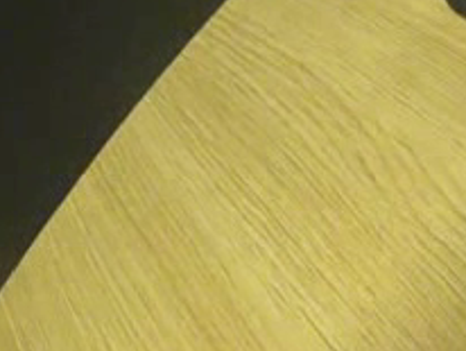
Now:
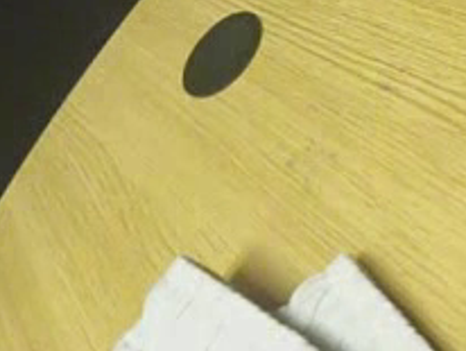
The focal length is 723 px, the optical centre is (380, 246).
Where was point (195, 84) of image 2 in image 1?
out of view
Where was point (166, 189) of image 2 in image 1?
[443, 136]
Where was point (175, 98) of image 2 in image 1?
[437, 20]
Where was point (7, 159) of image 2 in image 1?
[139, 78]
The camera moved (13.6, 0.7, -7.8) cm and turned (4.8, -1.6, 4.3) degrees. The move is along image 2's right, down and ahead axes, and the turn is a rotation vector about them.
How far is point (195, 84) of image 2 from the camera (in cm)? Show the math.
Match in image 1: out of view, so can't triangulate
Depth by eye ~ 36.7 cm
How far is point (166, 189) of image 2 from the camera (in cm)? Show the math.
Match in image 1: (443, 136)
Lens distortion: too large to triangulate
Depth by eye ~ 34.5 cm
